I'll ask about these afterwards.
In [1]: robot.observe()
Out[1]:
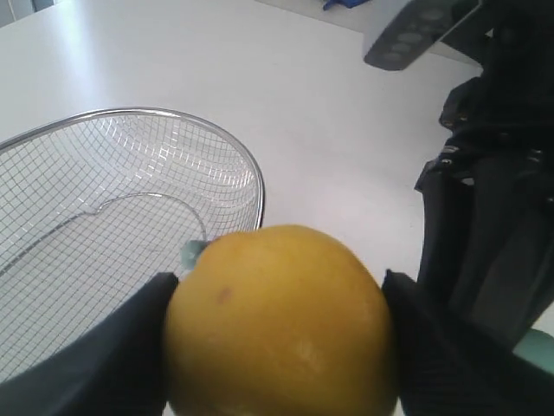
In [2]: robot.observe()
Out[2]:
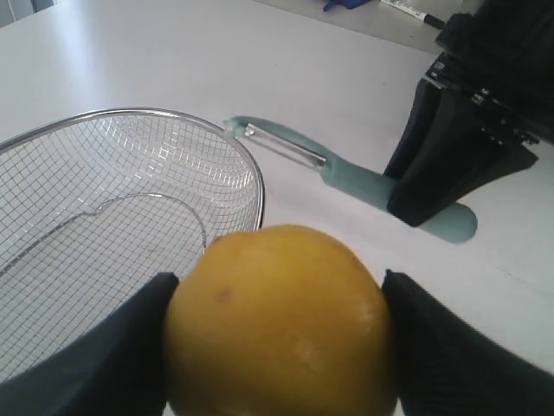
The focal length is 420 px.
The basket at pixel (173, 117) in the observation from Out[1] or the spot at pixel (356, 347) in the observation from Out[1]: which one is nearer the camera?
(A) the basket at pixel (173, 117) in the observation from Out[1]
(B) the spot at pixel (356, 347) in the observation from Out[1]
(B)
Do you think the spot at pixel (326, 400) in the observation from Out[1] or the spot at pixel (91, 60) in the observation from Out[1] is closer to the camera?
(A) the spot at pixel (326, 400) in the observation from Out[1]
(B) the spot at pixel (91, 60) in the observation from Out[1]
(A)
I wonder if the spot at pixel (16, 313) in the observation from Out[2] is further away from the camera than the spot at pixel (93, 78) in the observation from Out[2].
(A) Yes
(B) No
(B)
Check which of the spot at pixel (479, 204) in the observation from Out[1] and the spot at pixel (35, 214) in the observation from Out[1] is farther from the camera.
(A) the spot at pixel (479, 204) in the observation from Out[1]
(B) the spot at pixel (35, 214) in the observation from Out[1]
(B)
